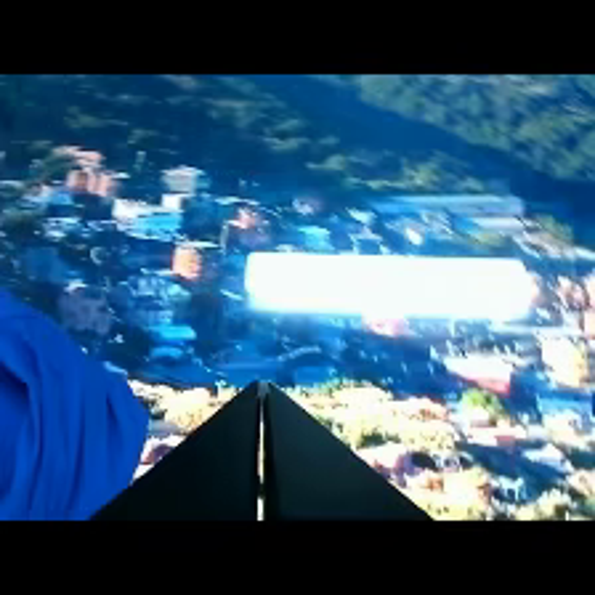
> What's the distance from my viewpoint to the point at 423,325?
Approximately 47.8 cm.
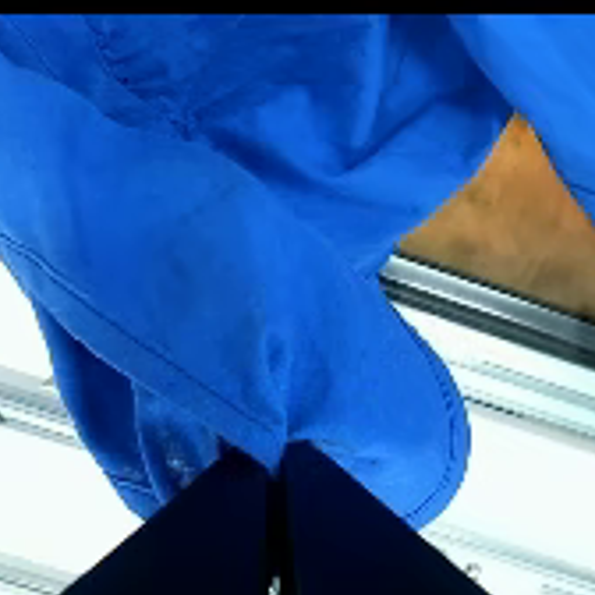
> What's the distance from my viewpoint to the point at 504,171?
Approximately 40.2 cm.
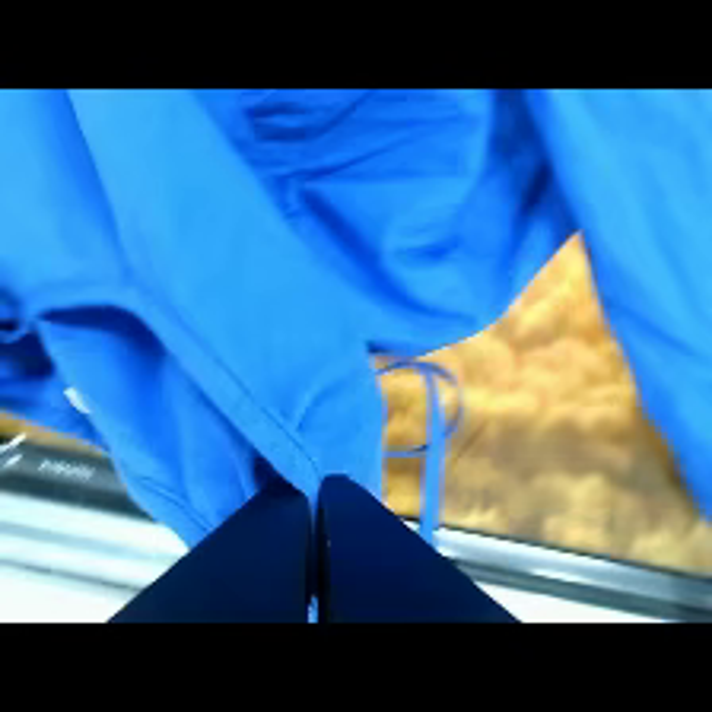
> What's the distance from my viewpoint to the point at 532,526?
Approximately 37.9 cm.
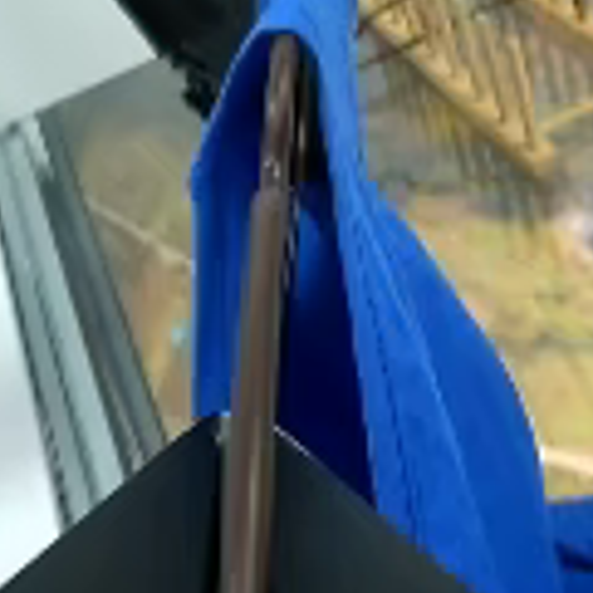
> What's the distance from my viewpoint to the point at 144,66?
Approximately 108.0 cm.
